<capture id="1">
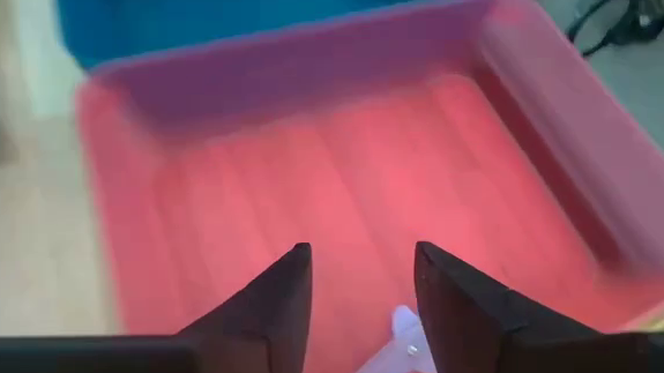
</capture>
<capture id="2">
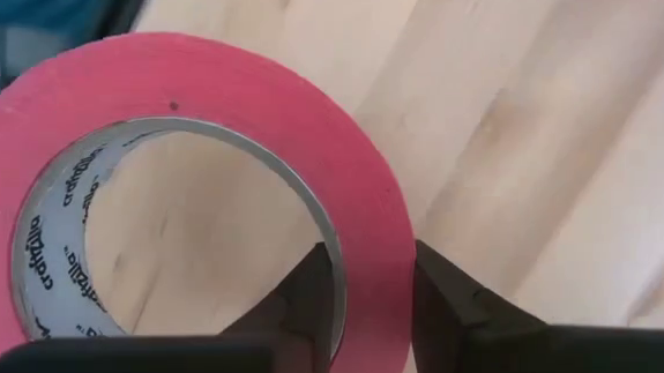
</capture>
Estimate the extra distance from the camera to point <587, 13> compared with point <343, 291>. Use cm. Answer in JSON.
{"value_cm": 6.0}
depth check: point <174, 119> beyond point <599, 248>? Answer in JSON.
{"value": false}
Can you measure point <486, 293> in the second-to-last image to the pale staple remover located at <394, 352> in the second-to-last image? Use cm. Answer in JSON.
{"value_cm": 10.3}
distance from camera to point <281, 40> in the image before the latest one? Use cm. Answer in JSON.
{"value_cm": 19.0}
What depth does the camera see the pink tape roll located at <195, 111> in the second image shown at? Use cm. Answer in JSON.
{"value_cm": 8.2}
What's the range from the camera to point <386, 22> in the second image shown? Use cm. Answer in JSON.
{"value_cm": 15.3}
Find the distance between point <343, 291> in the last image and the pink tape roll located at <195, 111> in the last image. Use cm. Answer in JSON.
{"value_cm": 5.2}
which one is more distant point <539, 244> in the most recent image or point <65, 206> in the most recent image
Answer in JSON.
{"value": "point <539, 244> in the most recent image"}
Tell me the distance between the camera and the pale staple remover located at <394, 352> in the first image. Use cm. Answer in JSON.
{"value_cm": 16.3}
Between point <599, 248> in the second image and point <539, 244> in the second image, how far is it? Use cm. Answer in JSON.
{"value_cm": 2.4}
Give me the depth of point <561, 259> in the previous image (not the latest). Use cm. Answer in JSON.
{"value_cm": 22.7}
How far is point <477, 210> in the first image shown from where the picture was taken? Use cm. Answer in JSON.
{"value_cm": 23.4}
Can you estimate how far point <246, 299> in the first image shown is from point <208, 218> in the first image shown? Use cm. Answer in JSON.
{"value_cm": 15.1}
